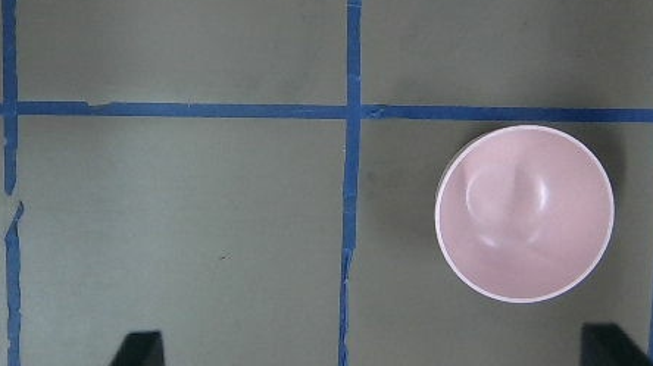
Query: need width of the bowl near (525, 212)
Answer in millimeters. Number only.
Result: 118
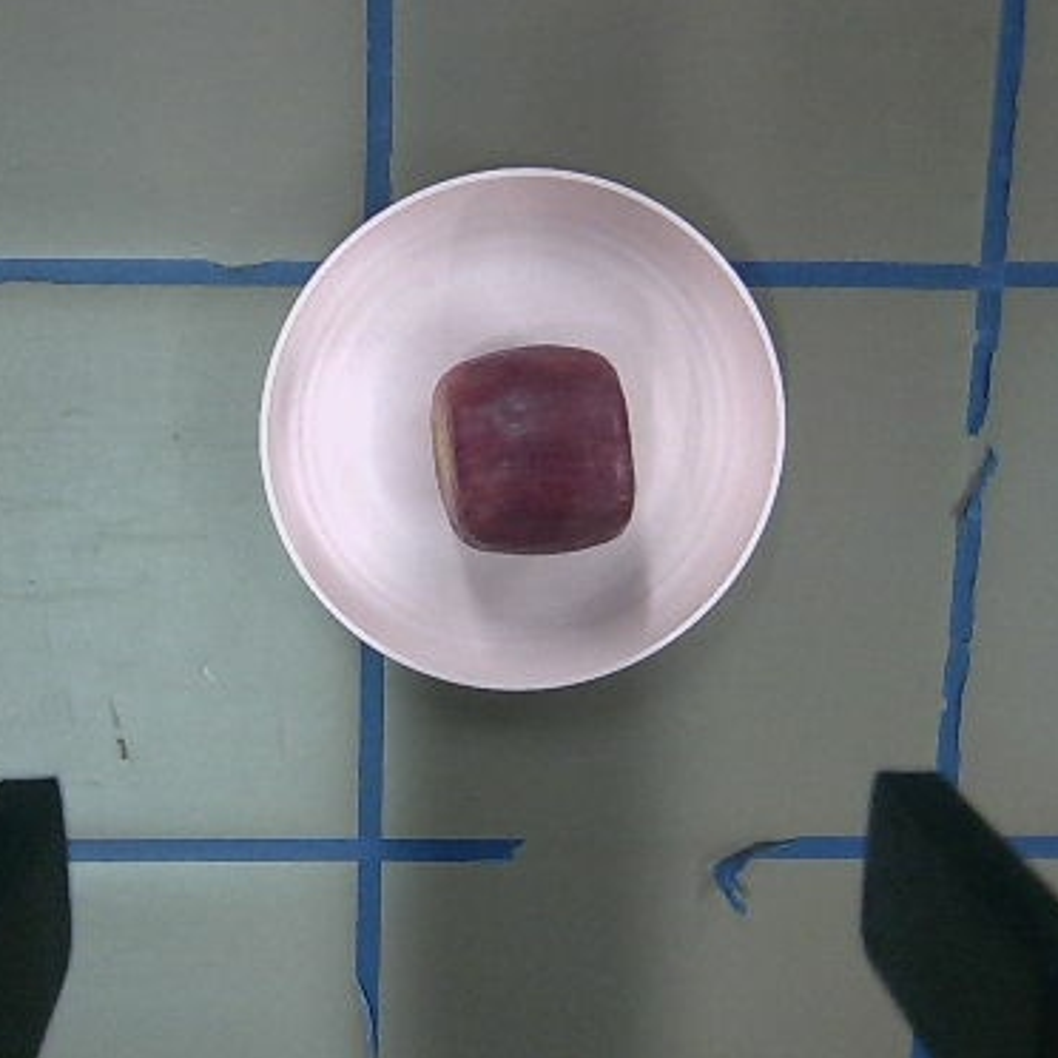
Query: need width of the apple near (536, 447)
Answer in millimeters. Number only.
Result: 65
